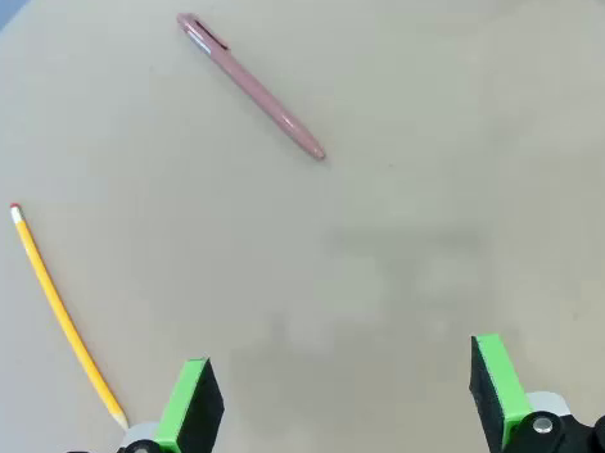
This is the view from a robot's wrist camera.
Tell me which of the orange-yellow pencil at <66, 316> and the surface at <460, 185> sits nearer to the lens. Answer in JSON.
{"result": "surface at <460, 185>"}
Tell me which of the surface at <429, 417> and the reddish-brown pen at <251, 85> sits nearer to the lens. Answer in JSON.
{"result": "surface at <429, 417>"}
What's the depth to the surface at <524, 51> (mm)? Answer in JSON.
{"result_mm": 240}
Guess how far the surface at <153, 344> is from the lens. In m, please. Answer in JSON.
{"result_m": 0.273}
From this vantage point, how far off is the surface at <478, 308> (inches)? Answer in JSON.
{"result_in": 9.2}
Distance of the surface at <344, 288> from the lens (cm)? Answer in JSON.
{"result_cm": 25.0}
